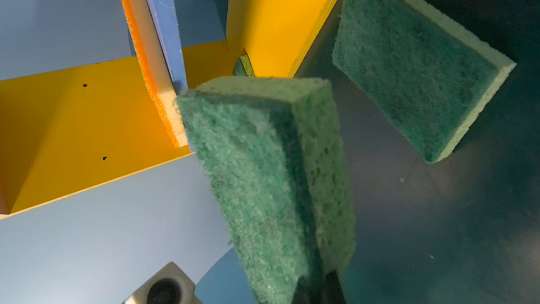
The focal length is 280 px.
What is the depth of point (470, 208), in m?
0.18
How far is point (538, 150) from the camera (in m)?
0.14
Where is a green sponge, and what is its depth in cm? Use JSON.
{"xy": [425, 69], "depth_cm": 15.9}
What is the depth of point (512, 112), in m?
0.14
